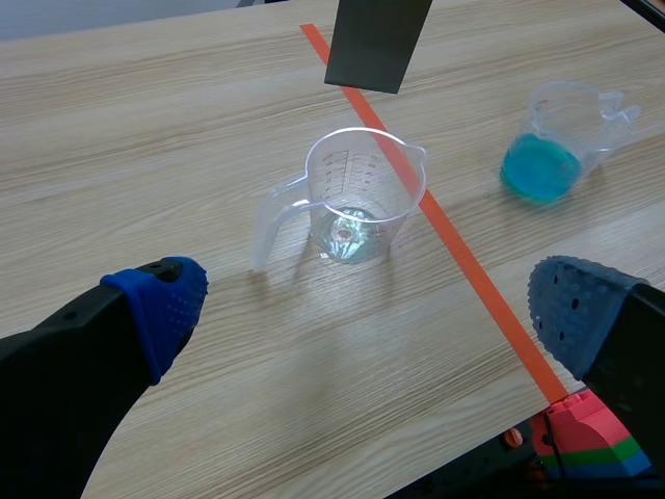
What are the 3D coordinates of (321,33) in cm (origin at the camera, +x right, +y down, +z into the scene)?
(-2.0, -30.0, 54.4)

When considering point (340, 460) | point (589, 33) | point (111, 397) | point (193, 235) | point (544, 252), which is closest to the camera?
point (111, 397)

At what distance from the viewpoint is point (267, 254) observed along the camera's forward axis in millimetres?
359

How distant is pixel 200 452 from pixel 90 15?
998mm

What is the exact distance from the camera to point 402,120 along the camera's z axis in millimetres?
472

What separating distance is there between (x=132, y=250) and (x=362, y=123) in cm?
27.6

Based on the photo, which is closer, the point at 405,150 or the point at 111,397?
the point at 111,397

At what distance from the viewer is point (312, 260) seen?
367 millimetres

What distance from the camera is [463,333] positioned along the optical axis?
0.346 meters

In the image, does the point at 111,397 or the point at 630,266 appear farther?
the point at 630,266

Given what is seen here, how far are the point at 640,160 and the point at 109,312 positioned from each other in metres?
0.581

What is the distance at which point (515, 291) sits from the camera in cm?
37.2

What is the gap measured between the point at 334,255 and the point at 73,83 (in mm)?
358

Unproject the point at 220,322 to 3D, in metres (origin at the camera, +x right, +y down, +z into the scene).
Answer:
(-0.094, 0.053, 0.330)

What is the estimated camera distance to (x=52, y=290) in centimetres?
32.9

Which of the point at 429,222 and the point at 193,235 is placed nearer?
the point at 193,235

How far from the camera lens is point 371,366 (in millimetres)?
324

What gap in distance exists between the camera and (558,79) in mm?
544

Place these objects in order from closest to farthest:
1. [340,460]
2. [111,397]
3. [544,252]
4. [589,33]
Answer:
[111,397]
[340,460]
[544,252]
[589,33]

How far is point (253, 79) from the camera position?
482 millimetres

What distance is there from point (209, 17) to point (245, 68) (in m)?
0.117

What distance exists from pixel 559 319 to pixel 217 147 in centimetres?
39.3

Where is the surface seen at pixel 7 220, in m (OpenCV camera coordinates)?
(-0.290, -0.032, 0.356)
